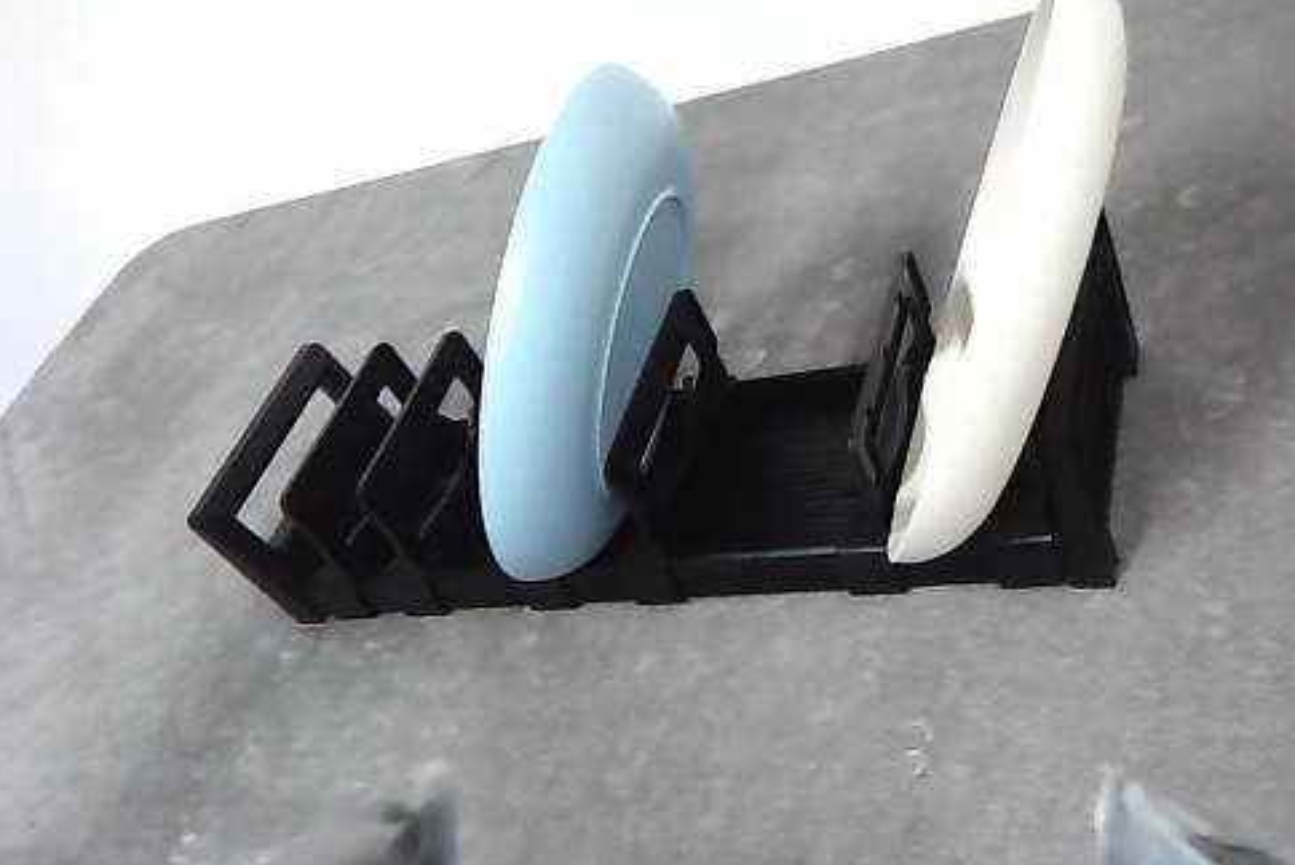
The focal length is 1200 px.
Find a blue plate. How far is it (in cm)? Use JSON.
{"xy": [598, 242], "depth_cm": 39.4}
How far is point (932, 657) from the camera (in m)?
0.44
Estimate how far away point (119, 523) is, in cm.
74.4
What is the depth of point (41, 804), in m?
0.60
